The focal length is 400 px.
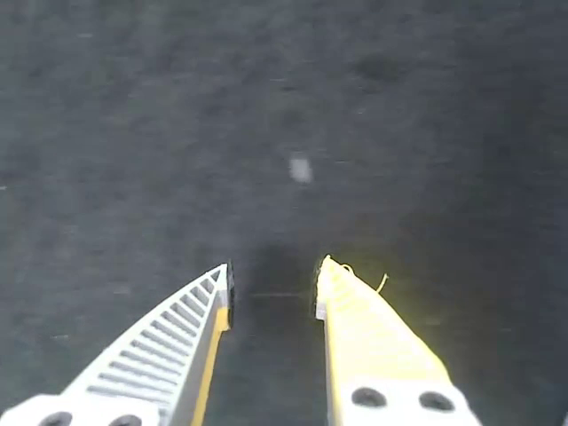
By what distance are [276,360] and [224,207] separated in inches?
2.77

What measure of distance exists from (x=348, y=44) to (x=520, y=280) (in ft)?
0.40

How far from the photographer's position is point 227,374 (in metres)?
0.18

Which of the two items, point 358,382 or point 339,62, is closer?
point 358,382

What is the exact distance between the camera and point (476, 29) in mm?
170

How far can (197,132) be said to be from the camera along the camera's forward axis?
18.0cm

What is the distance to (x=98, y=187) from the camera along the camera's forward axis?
18.3 centimetres

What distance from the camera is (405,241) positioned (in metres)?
0.17

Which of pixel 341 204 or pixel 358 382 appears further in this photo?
pixel 341 204

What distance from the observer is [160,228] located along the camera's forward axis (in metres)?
0.18

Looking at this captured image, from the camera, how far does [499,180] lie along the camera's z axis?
6.59 inches

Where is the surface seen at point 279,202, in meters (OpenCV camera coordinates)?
(-0.002, -0.005, 0.175)

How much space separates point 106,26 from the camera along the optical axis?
0.608ft

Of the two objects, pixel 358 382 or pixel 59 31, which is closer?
pixel 358 382

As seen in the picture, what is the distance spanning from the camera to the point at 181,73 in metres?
0.18

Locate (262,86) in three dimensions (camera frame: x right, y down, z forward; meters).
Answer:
(-0.010, -0.056, 0.178)

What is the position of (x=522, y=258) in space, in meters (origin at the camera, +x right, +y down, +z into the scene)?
(0.098, 0.019, 0.166)

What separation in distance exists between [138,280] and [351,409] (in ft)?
0.44

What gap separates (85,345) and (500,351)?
0.588 feet

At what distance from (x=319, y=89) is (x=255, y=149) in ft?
0.13

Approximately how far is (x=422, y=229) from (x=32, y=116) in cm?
18.4
